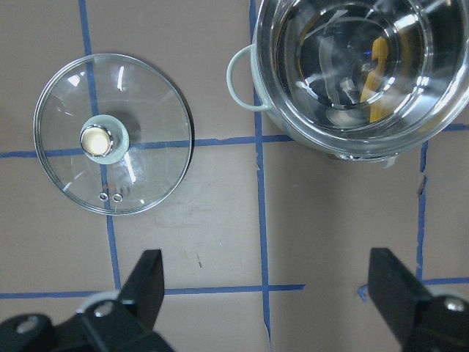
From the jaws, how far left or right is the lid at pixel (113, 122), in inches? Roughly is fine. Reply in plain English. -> About 8 inches left, I think.
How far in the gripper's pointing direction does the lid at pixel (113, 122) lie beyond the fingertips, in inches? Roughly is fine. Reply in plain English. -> 13 inches along the approach axis.
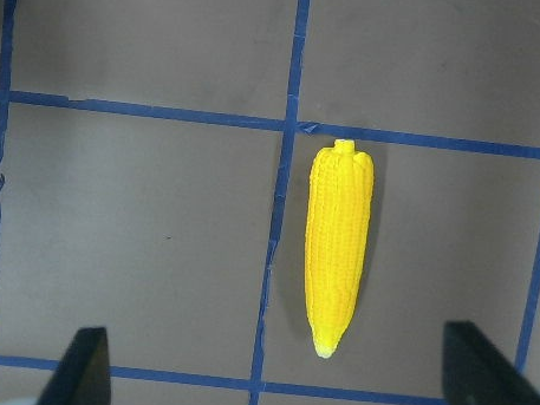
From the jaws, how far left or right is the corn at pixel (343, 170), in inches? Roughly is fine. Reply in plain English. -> About 3 inches right, I think.
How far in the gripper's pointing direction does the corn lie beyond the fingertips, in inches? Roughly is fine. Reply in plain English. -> 11 inches along the approach axis.
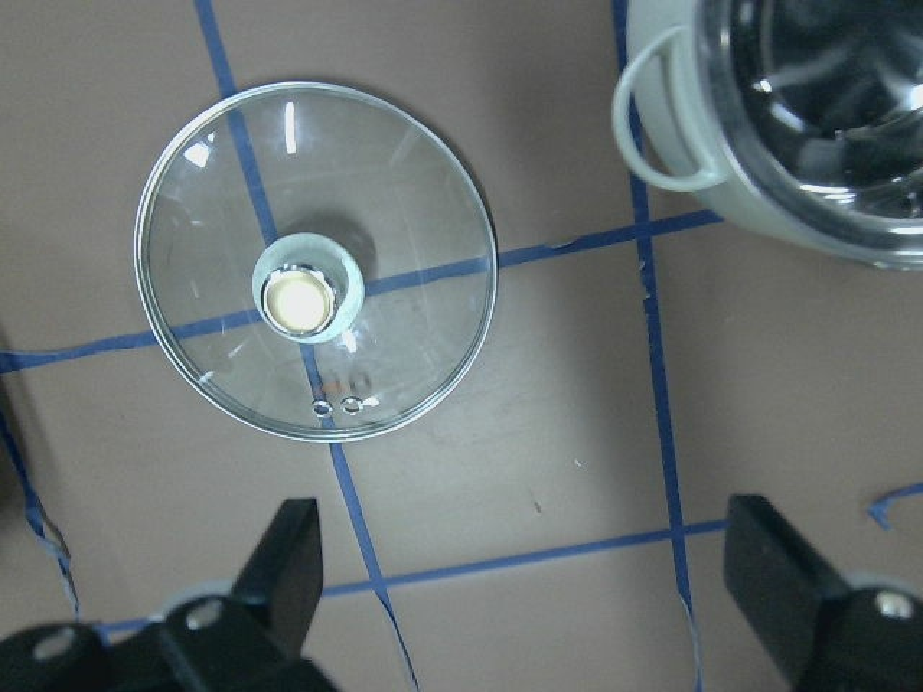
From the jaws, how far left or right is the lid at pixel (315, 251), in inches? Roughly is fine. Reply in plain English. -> About 4 inches left, I think.
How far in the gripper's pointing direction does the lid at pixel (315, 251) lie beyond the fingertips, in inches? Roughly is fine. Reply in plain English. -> 10 inches along the approach axis.
